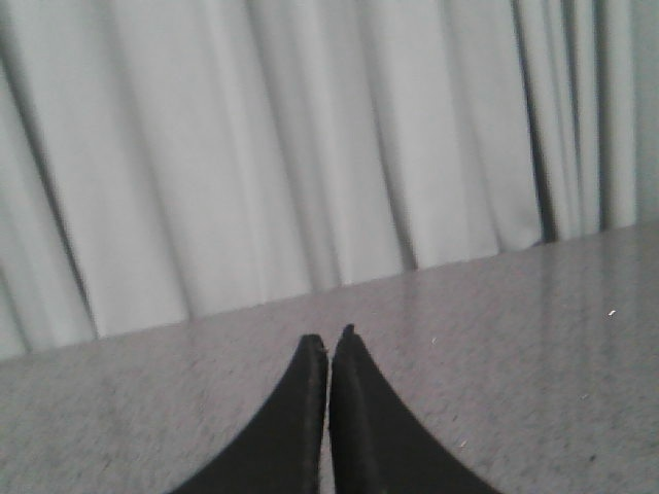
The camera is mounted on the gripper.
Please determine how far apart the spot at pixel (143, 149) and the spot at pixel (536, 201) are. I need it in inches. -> Approximately 22.4 in.
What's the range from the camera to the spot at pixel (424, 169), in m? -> Approximately 0.684 m.
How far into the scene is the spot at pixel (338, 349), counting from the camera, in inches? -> Approximately 4.2 in.
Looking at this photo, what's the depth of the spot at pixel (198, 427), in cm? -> Approximately 40.7 cm.
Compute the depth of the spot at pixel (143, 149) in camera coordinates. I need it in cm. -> Approximately 59.3 cm.
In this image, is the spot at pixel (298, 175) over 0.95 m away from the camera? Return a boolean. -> False
